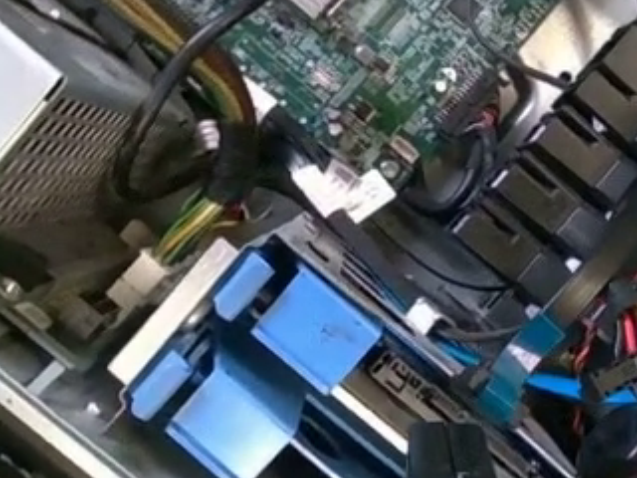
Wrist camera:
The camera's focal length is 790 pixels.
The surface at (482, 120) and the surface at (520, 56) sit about 0.04 metres from each other.
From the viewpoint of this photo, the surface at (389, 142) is 0.33 metres away.
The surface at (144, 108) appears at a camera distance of 0.25 metres.
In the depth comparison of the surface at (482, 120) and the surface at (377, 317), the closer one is the surface at (377, 317).
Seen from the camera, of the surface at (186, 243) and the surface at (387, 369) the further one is the surface at (186, 243).
